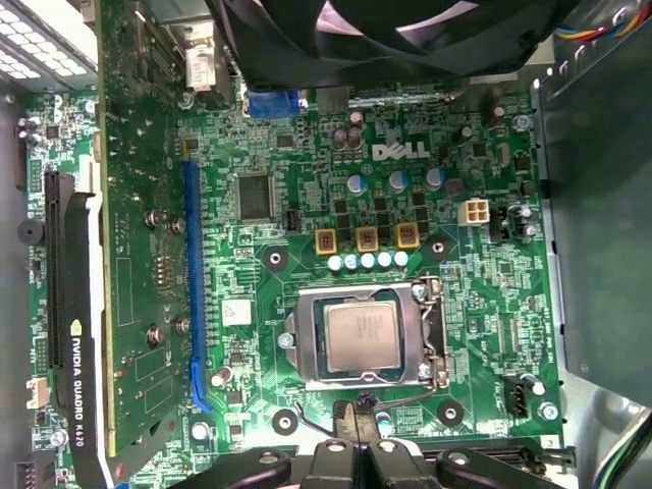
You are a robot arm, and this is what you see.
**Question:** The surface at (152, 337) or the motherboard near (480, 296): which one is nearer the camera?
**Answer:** The surface at (152, 337) is closest.

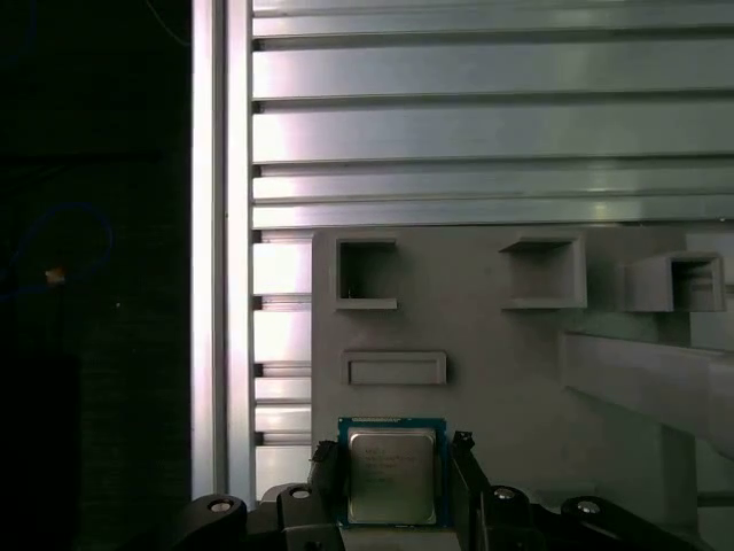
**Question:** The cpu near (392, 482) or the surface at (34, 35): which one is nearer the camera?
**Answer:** The cpu near (392, 482) is closest.

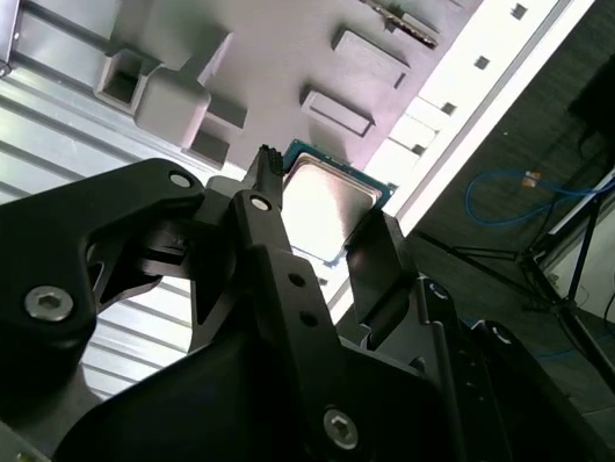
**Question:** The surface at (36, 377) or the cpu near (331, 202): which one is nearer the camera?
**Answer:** The surface at (36, 377) is closest.

